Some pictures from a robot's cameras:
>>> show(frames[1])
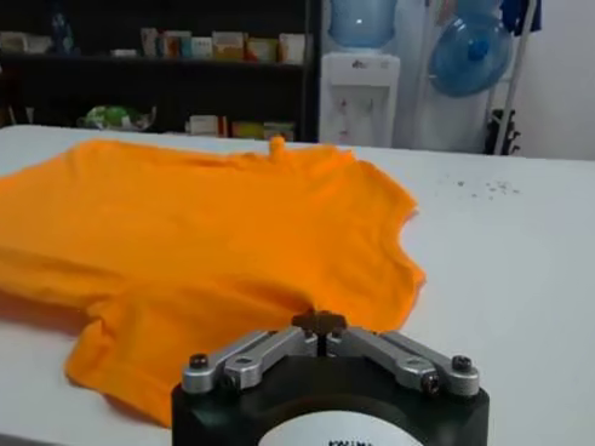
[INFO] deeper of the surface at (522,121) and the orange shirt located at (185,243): The surface at (522,121)
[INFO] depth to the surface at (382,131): 162.2cm
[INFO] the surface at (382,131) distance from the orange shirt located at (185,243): 137.6cm
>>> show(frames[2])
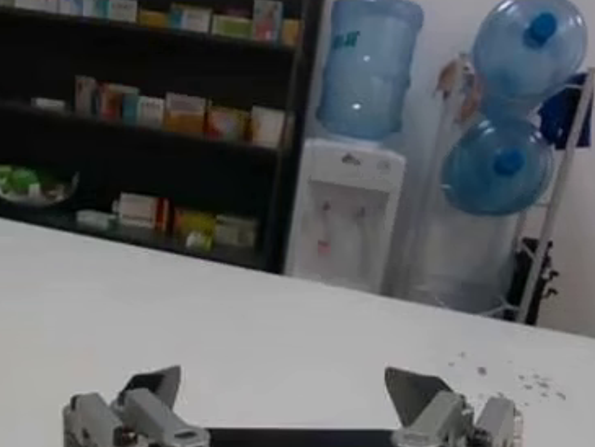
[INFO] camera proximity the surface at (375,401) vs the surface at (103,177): The surface at (375,401)
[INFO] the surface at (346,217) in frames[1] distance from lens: 44.0cm
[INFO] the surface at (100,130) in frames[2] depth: 200.0cm
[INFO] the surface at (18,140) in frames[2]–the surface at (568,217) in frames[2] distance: 205.6cm
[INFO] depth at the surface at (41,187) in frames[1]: 48.4cm
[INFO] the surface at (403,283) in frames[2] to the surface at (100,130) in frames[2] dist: 127.4cm
